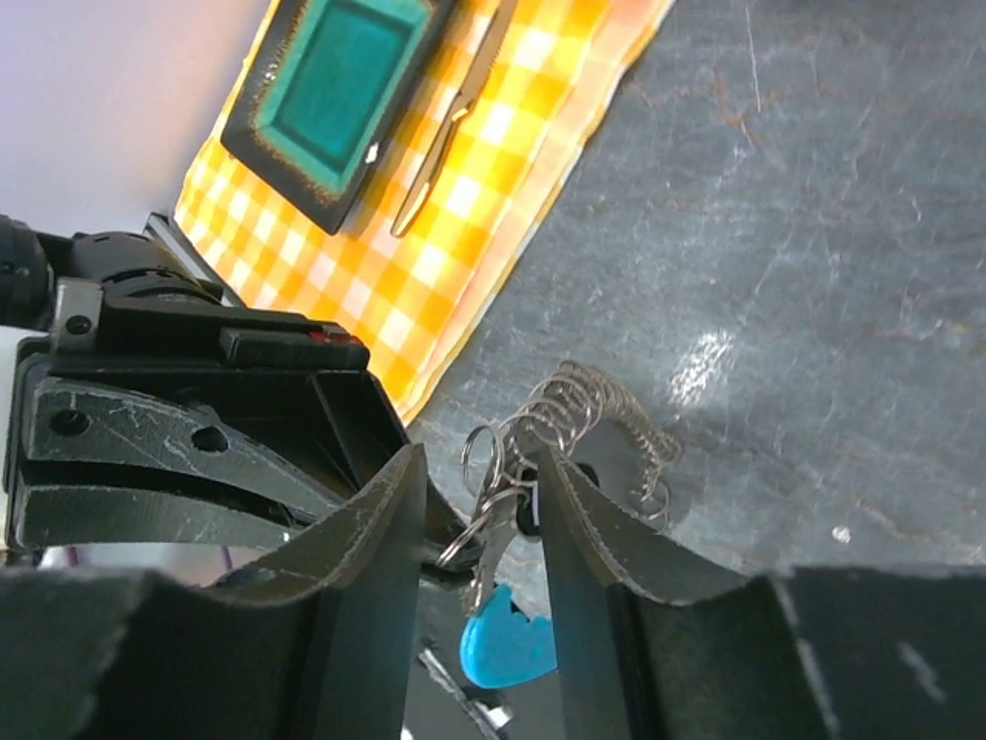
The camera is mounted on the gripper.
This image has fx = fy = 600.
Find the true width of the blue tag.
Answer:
28 mm.
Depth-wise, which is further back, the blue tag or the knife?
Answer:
The knife.
